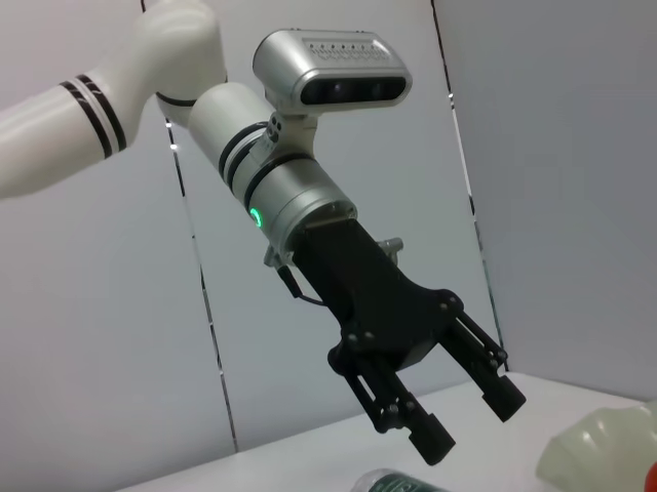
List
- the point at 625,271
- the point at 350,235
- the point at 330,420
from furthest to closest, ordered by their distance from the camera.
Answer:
1. the point at 330,420
2. the point at 625,271
3. the point at 350,235

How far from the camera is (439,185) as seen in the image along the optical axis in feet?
3.024

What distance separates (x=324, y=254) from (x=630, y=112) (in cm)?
41.3

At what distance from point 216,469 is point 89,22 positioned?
0.582m

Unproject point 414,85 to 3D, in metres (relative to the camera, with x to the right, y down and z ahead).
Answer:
(0.115, -0.238, 0.913)

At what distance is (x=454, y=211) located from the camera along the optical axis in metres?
0.927

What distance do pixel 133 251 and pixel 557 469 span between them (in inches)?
22.49

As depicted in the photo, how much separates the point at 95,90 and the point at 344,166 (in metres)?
0.483

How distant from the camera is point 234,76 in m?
0.843

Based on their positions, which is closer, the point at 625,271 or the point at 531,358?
the point at 625,271

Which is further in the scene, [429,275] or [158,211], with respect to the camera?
[429,275]

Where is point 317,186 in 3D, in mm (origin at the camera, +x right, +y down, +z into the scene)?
(-12, -42, 418)

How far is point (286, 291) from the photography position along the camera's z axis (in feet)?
2.817

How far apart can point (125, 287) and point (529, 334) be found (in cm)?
54.9

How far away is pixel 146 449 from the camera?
0.800 m

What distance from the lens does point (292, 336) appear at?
2.822ft

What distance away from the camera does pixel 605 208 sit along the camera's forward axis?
0.693 meters

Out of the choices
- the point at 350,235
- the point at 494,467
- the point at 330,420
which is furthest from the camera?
the point at 330,420

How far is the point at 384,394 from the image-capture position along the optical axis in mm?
356

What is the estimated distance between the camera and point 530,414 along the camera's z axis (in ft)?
2.382

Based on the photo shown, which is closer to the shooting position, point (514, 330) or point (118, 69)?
point (118, 69)

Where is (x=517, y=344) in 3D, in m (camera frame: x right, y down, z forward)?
(0.264, 0.141, 0.904)

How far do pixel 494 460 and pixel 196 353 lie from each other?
40.4 centimetres
